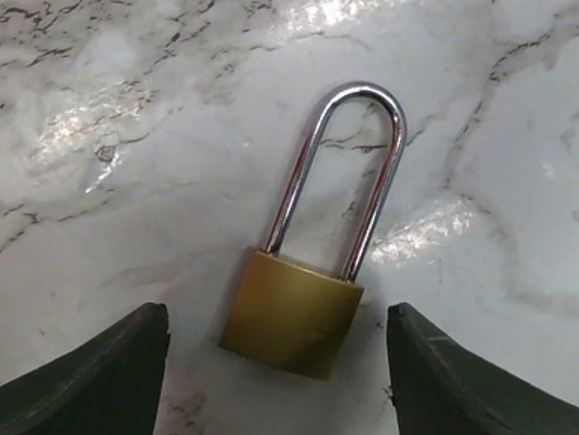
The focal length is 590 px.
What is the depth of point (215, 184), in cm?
14.8
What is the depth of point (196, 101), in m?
0.144
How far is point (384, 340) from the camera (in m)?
0.161
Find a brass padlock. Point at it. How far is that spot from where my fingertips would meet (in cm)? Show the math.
Where the fingertips would meet: pixel (275, 318), depth ≈ 14.9 cm
Brass padlock: pixel (291, 315), depth ≈ 14.7 cm
Forward = object depth - fingertip depth = 14.7 - 14.9 = -0.2 cm
Right of the fingertips ≈ 0.4 cm
Down from the fingertips ≈ -0.1 cm
Total distance = sqrt(forward^2 + right^2 + down^2) = sqrt((-0.2)^2 + 0.4^2 + (-0.1)^2) = 0.5 cm
